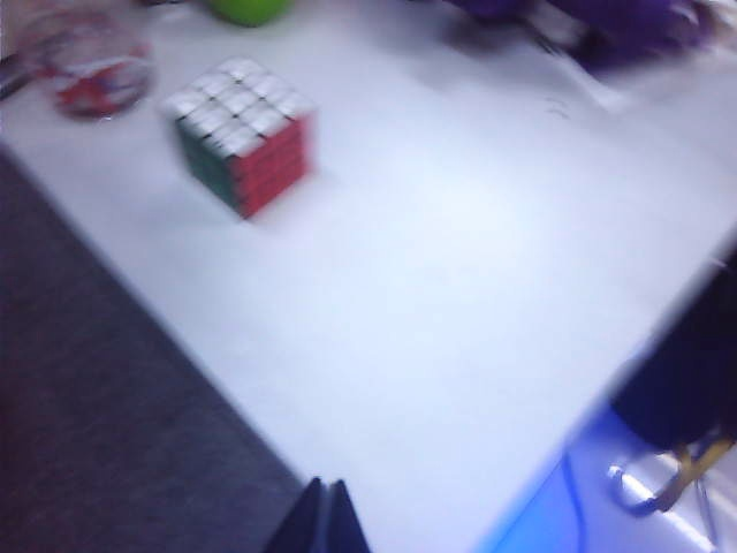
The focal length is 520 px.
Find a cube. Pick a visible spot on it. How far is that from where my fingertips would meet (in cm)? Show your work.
Where the fingertips would meet: pixel (327, 487), depth: about 9.5 cm
Cube: pixel (242, 121), depth: about 27.2 cm
Forward = object depth - fingertip depth = 27.2 - 9.5 = 17.7 cm
Right of the fingertips: about -6.1 cm
Down from the fingertips: about -11.9 cm
Distance = sqrt(forward^2 + right^2 + down^2) = sqrt(17.7^2 + (-6.1)^2 + (-11.9)^2) = 22.2 cm
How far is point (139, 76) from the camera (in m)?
0.331
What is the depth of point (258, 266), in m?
0.295
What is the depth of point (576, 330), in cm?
29.3
